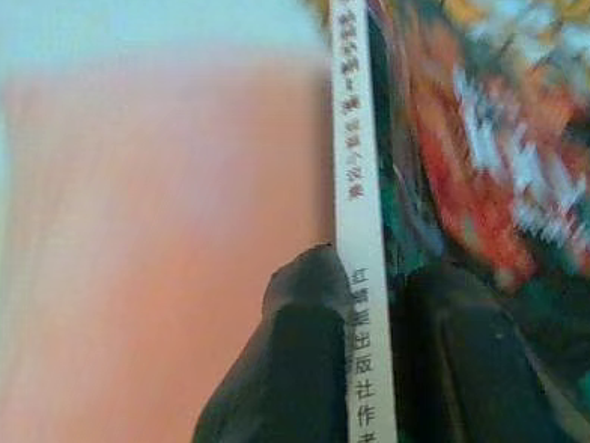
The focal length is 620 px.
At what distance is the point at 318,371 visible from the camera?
0.067 m

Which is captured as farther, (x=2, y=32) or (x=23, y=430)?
(x=2, y=32)

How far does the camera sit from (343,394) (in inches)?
2.63

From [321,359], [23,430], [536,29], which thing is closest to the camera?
[321,359]

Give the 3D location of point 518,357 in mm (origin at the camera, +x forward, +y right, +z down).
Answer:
(68, 25, 15)

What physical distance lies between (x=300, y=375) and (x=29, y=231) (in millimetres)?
289

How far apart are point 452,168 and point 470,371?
8.8cm

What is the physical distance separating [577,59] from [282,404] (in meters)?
0.662

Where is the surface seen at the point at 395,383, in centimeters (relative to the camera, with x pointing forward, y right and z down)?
(7.9, 1.3, 2.1)

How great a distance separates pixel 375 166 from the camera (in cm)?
9.7

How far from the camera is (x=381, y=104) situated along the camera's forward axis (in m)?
0.107

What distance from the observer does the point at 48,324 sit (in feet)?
0.910

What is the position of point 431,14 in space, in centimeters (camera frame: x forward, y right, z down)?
(17.6, 3.9, -6.0)

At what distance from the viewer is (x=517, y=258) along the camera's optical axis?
0.145 meters

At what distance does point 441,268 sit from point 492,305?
0.47 inches

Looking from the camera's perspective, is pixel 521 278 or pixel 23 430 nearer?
pixel 521 278

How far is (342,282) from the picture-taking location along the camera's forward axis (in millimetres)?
85

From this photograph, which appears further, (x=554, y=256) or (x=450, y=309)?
(x=554, y=256)

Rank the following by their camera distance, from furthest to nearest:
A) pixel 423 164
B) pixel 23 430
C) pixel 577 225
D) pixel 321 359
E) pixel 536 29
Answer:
1. pixel 536 29
2. pixel 23 430
3. pixel 577 225
4. pixel 423 164
5. pixel 321 359

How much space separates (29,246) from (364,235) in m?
0.263

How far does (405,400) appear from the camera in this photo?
79 millimetres

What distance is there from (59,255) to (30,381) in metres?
0.069

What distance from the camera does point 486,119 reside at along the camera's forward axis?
0.572ft
